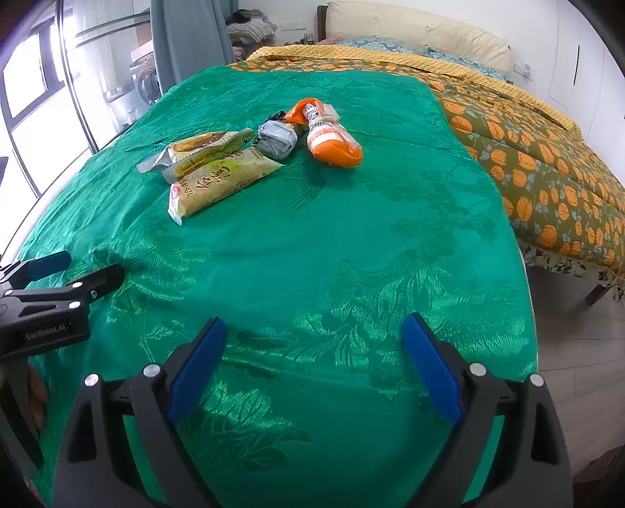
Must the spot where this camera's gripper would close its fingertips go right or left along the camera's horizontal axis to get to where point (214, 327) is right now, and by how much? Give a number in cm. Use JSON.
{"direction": "left", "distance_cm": 4.5}

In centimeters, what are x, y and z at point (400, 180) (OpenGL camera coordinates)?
(7.3, 6.5, -18.5)

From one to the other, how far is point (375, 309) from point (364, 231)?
5.4 centimetres

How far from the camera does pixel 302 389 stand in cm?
9.3

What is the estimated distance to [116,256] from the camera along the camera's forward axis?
14.2 cm

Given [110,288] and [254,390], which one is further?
[110,288]

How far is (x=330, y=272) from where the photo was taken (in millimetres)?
131

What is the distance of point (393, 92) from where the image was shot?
1.166ft

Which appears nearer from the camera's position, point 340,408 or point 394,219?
point 340,408

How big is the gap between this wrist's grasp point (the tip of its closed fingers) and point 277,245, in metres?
0.05

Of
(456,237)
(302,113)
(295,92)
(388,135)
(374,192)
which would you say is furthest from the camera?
(295,92)

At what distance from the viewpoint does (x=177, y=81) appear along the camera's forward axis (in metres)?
1.13

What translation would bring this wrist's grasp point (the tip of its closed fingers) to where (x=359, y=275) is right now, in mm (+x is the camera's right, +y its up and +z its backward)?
(25, 27, 0)

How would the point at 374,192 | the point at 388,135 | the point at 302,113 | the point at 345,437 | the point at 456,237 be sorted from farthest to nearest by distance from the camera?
the point at 388,135 > the point at 302,113 > the point at 374,192 > the point at 456,237 > the point at 345,437

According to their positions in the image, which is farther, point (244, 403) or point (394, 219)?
point (394, 219)

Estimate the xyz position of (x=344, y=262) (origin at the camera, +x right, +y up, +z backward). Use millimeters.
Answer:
(18, -3, -135)

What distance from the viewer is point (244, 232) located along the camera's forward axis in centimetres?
15.3

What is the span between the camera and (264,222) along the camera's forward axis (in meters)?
0.16

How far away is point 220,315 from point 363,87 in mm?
460

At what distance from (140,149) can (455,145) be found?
1.477ft

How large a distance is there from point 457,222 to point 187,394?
186mm

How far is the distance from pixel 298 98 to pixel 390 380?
0.41 meters

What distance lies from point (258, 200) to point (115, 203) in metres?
0.18

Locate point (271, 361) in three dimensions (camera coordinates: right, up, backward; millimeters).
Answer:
(-19, -47, -102)

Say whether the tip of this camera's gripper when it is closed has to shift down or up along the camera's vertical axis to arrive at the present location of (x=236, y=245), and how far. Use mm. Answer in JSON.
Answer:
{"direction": "up", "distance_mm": 44}

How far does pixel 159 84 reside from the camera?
3.536 feet

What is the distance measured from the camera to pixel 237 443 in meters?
0.08
